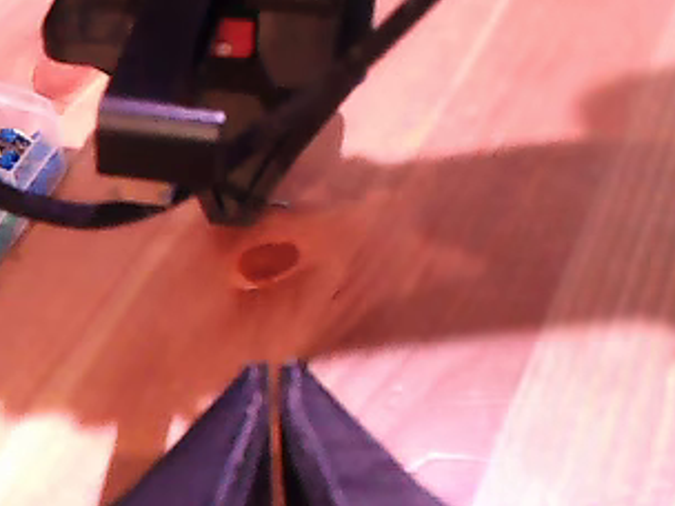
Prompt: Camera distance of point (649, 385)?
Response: 9.0 in

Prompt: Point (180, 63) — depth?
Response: 5.5 in

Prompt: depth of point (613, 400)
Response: 8.9 in

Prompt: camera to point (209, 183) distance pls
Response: 5.3 in

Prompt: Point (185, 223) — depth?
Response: 9.9 in

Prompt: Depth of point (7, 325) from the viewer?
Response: 9.1 in

